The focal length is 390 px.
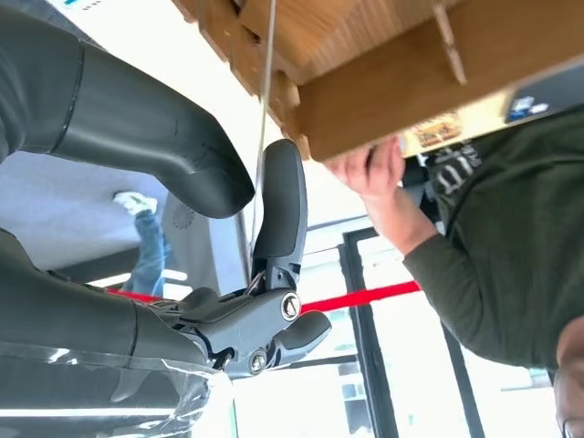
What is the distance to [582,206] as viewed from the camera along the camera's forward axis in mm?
674

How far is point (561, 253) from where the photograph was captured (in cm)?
67.1

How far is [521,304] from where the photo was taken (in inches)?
27.04

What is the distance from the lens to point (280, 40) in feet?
0.710

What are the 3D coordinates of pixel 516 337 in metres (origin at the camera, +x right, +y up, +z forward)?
(0.373, -0.199, 0.685)

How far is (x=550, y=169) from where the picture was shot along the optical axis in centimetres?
70.4

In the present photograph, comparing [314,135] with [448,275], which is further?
[448,275]

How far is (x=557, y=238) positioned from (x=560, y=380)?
222 millimetres

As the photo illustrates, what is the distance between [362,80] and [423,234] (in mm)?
554

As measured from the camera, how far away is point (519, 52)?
0.628ft

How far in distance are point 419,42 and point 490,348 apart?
64.0 cm

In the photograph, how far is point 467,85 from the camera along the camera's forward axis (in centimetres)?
19.9

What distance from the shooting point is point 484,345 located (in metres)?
0.707

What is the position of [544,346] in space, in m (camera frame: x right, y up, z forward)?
(0.407, -0.207, 0.665)

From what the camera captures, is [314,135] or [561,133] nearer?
[314,135]

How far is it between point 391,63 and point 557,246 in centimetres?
60.2

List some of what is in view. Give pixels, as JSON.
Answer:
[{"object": "thin card", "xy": [266, 95]}]
